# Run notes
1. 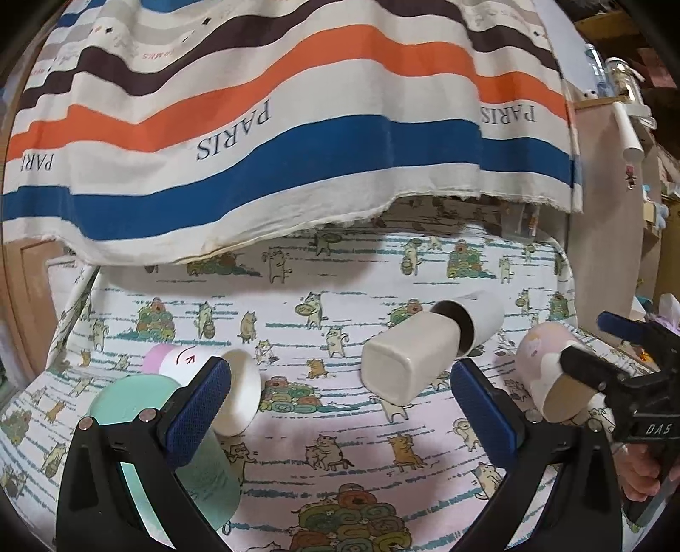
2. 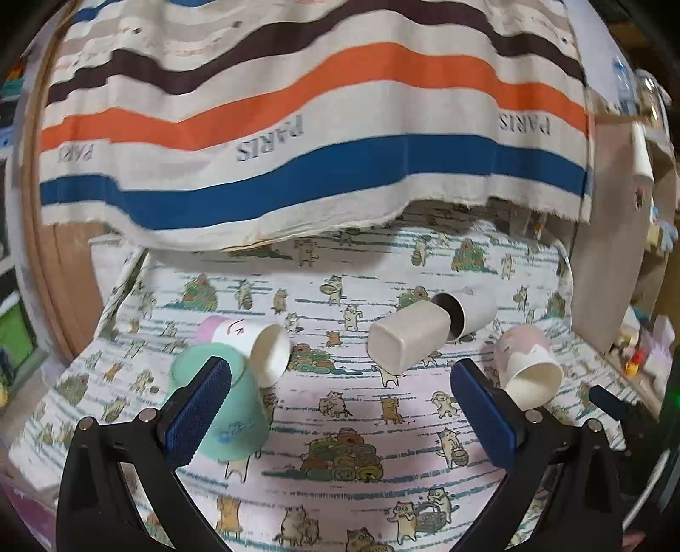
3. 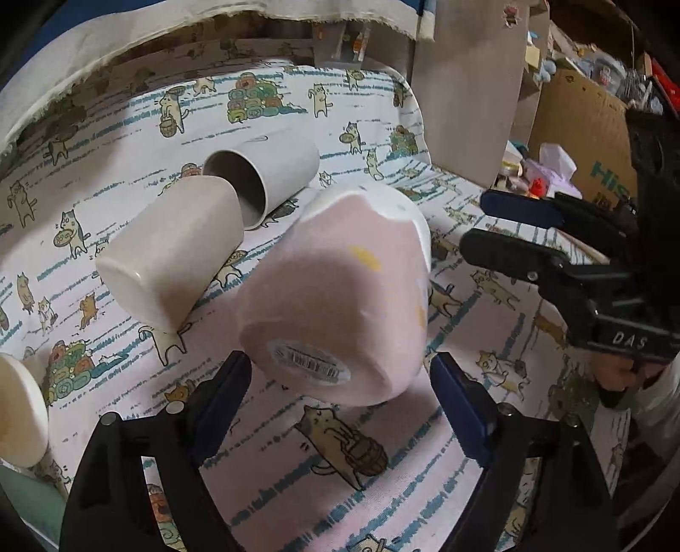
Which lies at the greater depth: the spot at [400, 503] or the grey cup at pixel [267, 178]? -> The grey cup at pixel [267, 178].
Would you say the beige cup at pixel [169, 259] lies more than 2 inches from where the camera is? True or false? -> True.
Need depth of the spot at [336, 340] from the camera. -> 3.1 inches.
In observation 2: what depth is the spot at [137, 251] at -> 14.4 inches.
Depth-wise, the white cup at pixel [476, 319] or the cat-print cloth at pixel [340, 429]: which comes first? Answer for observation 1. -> The cat-print cloth.
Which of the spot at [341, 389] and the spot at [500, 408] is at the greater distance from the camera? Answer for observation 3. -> The spot at [341, 389].
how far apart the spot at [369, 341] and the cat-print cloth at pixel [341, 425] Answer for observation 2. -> 5.0 inches.
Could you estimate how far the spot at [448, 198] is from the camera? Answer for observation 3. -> 12.6 inches.
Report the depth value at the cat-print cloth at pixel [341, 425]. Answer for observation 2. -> 9.7 inches.
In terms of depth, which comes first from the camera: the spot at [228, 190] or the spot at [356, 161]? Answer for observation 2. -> The spot at [356, 161].
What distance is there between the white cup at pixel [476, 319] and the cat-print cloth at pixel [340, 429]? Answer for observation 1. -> 8.2 inches.
